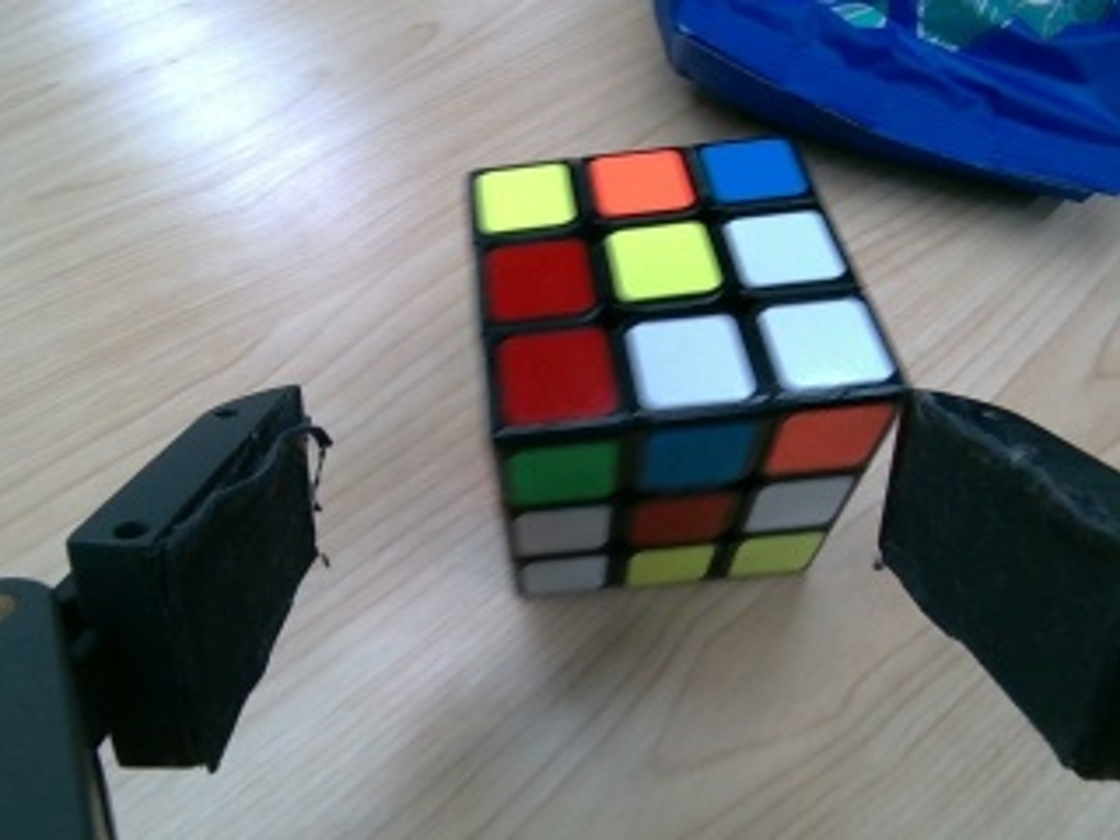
the puzzle cube length - 7.6 cm
width of the puzzle cube - 5.0 cm
estimated depth of the puzzle cube - 10.4 cm
